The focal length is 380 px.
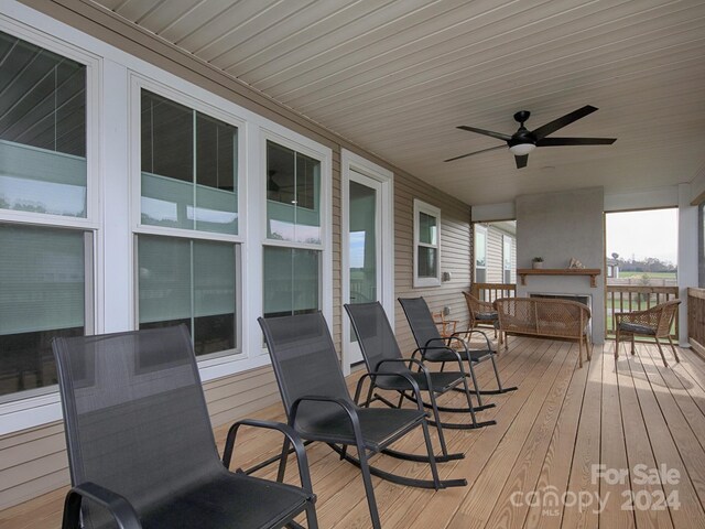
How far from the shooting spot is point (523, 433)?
2836 millimetres

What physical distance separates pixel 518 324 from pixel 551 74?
3.45m

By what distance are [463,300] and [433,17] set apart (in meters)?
6.52

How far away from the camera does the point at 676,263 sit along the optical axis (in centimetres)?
636

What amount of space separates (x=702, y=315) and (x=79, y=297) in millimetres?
7299

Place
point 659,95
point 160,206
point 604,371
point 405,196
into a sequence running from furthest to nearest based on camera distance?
point 405,196, point 604,371, point 659,95, point 160,206

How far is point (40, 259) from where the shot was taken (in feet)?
6.82

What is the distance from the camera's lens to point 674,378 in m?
4.30

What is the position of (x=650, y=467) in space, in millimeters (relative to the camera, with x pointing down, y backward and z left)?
(1241, -2346, -1819)

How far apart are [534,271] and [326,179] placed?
190 inches

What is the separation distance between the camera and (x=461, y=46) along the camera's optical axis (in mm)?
2656

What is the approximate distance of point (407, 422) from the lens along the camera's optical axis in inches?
80.0

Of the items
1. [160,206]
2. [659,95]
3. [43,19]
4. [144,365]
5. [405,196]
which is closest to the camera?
[144,365]

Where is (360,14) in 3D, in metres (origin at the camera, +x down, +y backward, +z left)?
(-1.52, -2.34, -0.05)

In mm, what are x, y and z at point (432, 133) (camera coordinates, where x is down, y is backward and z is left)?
(-1476, -4344, -903)

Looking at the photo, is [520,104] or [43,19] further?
[520,104]

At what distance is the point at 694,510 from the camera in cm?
192

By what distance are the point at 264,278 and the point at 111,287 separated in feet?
4.26

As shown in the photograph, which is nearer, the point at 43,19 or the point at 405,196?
the point at 43,19

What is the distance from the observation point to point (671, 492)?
6.85ft

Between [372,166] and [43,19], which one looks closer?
[43,19]

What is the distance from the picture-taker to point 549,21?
7.84 ft

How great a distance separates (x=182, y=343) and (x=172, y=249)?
49.5 inches
